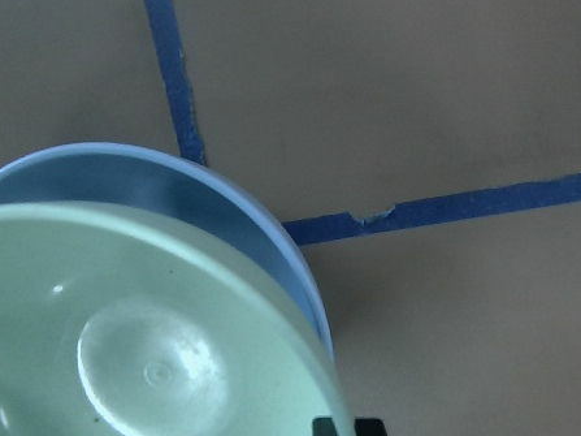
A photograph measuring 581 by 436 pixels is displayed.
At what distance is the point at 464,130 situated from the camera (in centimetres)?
20.9

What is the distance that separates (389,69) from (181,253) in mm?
112

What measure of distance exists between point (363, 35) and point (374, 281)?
0.288ft

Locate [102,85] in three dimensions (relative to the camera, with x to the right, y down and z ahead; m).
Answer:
(-0.070, -0.049, 0.226)

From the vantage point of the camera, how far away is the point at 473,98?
0.676 ft

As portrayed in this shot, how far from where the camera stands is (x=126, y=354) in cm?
18.0

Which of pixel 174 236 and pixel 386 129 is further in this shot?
pixel 386 129

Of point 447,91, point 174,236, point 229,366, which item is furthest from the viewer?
point 447,91

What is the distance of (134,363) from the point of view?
0.592 feet

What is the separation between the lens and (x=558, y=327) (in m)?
0.217

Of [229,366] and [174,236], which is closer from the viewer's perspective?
[174,236]

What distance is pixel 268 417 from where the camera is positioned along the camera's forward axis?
16.7cm

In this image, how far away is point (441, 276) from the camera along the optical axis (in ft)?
0.722

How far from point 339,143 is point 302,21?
44 millimetres

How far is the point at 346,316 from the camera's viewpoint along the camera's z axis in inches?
9.03

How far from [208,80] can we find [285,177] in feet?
0.146

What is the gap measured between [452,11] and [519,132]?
0.046m

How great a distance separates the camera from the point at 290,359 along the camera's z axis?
0.500 feet

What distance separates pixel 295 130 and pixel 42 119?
3.84 inches

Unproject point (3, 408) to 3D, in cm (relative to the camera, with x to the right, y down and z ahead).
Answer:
(-8.3, 5.5, 17.3)

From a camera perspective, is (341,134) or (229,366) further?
(341,134)

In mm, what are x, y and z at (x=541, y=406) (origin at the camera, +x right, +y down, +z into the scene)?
(95, 71, 224)

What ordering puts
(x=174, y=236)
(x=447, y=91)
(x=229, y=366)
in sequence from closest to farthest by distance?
(x=174, y=236) → (x=229, y=366) → (x=447, y=91)
